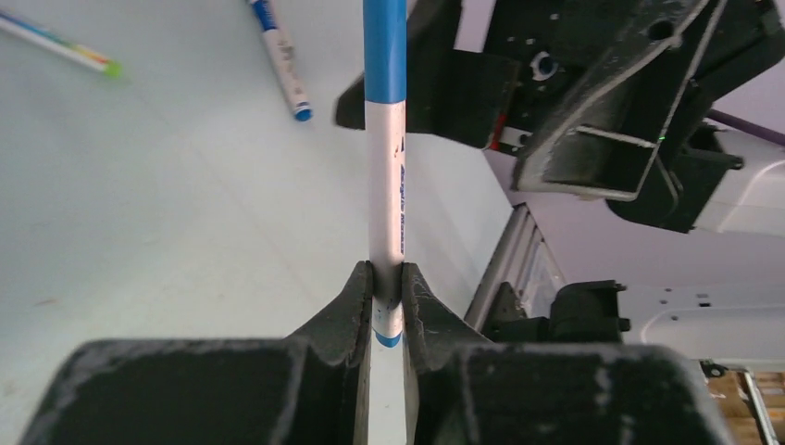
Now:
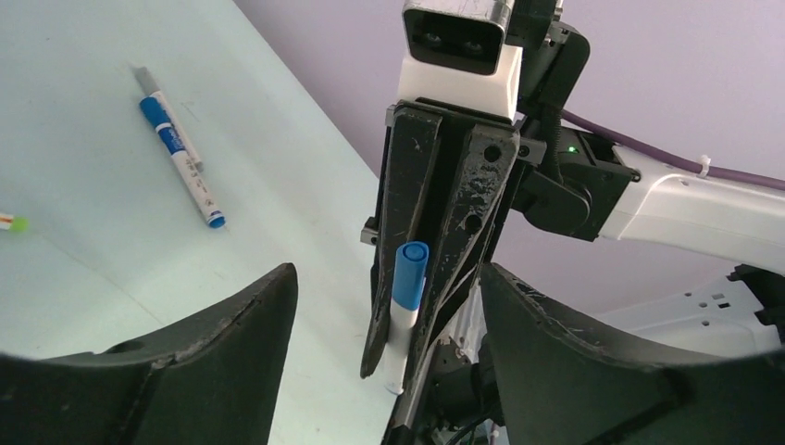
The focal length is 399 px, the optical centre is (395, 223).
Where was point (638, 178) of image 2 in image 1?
moved
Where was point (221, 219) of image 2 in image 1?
[308, 112]
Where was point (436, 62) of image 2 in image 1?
out of view
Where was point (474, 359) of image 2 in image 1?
[532, 313]
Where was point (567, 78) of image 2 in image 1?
moved
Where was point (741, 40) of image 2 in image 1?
out of view
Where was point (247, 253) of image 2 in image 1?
[329, 155]
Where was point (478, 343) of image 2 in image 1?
[538, 297]
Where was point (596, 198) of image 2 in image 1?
moved
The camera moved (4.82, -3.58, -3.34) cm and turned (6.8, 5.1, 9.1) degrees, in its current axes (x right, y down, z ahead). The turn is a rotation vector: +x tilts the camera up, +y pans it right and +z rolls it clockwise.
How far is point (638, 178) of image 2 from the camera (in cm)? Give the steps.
In image 1: it moved, so can't triangulate
Estimated depth ≈ 26.4 cm
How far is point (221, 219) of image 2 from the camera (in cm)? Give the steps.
In image 1: (308, 112)
Lens distortion: small
With the camera's turn undone = (308, 112) rotated by (-6.8, -5.1, -9.1) degrees = (260, 177)
Shift in y = 177 − 219 = -42 px
Pixels from centre = 177 − 223 = -46 px
Depth = (focal length × move down − pixels from centre × move ahead) / shift = (399 × (-3.58) − (-46) × (-3.34)) / (-42) = (-1428.42 − 153.64) / (-42) = -1582.06 / (-42) = 37.7 cm
